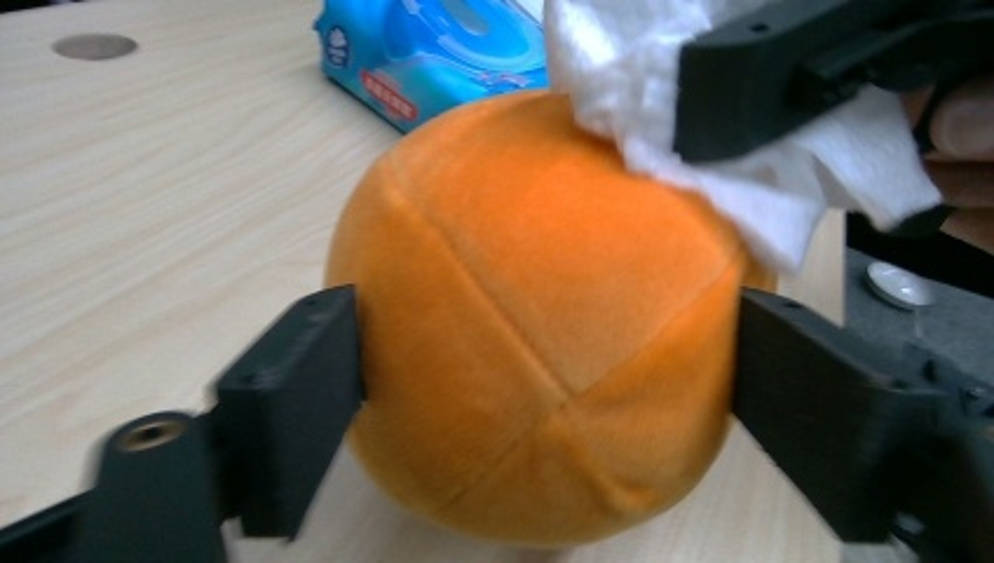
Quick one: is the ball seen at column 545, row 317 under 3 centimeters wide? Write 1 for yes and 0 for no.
0

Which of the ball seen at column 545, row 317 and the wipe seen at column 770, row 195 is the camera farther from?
the wipe

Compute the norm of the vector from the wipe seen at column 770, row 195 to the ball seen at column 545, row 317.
0.054 meters

